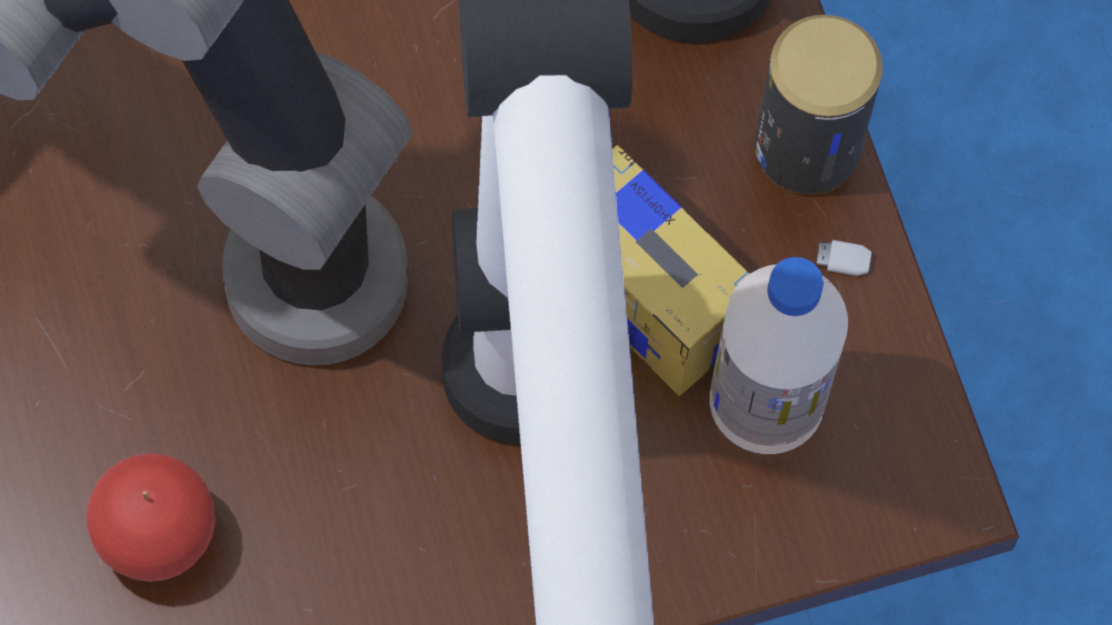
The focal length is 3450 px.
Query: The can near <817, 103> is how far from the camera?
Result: about 2.01 metres
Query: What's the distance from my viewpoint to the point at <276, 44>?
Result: about 1.80 metres
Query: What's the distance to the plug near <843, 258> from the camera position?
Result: about 2.10 metres
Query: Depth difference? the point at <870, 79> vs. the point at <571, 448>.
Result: about 0.48 metres
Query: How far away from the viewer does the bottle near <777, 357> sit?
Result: about 1.93 metres
